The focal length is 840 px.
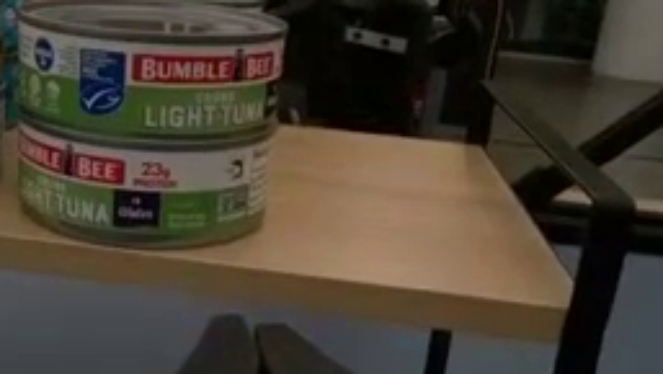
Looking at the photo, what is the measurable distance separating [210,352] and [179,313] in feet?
1.47

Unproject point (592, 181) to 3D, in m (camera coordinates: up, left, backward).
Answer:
(0.001, -0.074, -0.261)

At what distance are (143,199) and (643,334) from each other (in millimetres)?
466

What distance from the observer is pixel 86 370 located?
0.44 meters

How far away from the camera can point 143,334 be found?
49.5cm

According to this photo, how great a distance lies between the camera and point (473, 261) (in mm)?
275

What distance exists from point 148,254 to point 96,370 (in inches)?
9.12

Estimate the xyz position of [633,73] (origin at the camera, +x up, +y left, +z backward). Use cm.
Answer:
(64.7, -170.1, -519.9)

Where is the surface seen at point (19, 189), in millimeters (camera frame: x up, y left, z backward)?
(-1, 102, -260)

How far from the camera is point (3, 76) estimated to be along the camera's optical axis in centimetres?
27.1

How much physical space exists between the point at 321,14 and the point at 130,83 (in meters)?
0.35

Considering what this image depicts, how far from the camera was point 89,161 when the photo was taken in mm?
237

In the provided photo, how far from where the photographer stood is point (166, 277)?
243mm

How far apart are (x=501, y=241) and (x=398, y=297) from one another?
0.220 feet

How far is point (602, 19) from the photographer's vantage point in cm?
518.4

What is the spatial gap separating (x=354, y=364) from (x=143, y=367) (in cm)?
12.7

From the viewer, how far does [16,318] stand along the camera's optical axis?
487mm

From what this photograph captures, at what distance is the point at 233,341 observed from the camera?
0.10 metres
